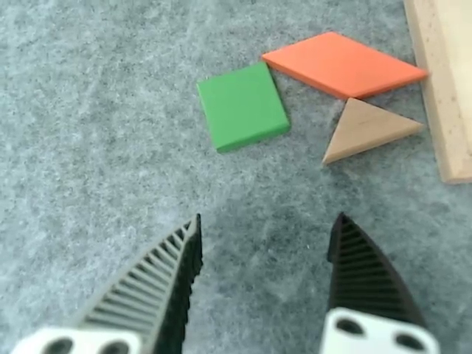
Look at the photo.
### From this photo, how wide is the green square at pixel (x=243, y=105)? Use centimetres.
3.3 centimetres

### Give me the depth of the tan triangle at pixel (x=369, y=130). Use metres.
0.138 metres

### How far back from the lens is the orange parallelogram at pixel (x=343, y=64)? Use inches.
5.8 inches

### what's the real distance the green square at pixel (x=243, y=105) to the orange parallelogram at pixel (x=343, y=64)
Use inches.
1.9 inches

